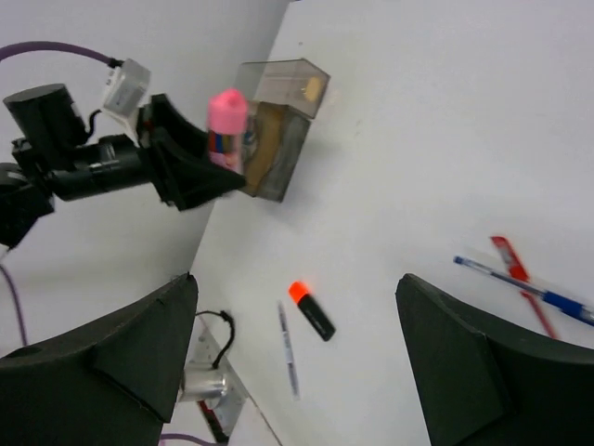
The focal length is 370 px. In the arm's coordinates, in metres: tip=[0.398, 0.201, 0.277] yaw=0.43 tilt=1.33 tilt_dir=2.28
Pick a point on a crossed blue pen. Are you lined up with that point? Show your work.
Crossed blue pen: at (570, 307)
Spot straight below the gripper: (534, 321)
Offset right in the picture ≈ 0.032 m
Offset up in the picture ≈ 0.008 m
Picture right, in the arm's axes = (cos(yaw), sin(yaw)) = (cos(0.43), sin(0.43)) = (0.909, 0.417)
Picture up, in the arm's axes = (-sin(yaw), cos(yaw)) = (-0.417, 0.909)
Move = offset right × picture right + offset up × picture up = 0.032 × (0.909, 0.417) + 0.008 × (-0.417, 0.909) = (0.026, 0.021) m
Goal = tip + move = (0.398, 0.201) + (0.026, 0.021) = (0.424, 0.222) m
Distance to move = √(0.026² + 0.021²) = 0.033 m
Lined up (within 0.02 m)? 0.033 ≥ 0.02, so no
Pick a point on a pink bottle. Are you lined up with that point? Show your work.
Pink bottle: at (227, 107)
Spot straight below the gripper: (534, 321)
Offset right in the picture ≈ -0.183 m
Offset up in the picture ≈ 0.225 m
Picture right, in the arm's axes = (cos(yaw), sin(yaw)) = (cos(0.43), sin(0.43)) = (0.909, 0.417)
Picture up, in the arm's axes = (-sin(yaw), cos(yaw)) = (-0.417, 0.909)
Move = offset right × picture right + offset up × picture up = -0.183 × (0.909, 0.417) + 0.225 × (-0.417, 0.909) = (-0.260, 0.128) m
Goal = tip + move = (0.398, 0.201) + (-0.260, 0.128) = (0.138, 0.329) m
Distance to move = √((-0.260)² + 0.128²) = 0.290 m
Lined up (within 0.02 m)? 0.290 ≥ 0.02, so no
